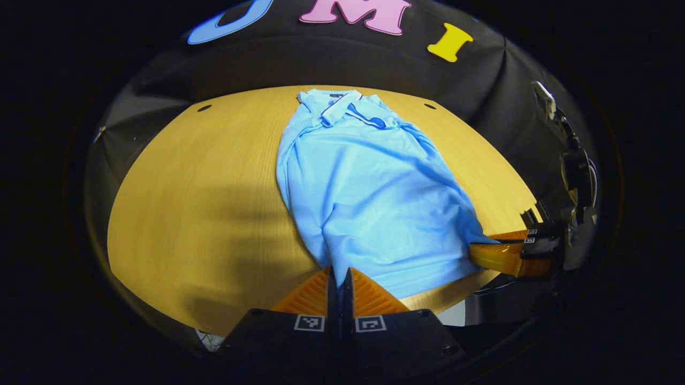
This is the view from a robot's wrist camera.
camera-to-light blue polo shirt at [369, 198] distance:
199 mm
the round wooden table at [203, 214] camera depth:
157 mm
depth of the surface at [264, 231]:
161 mm
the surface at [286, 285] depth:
131 mm
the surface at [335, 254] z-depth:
141 mm
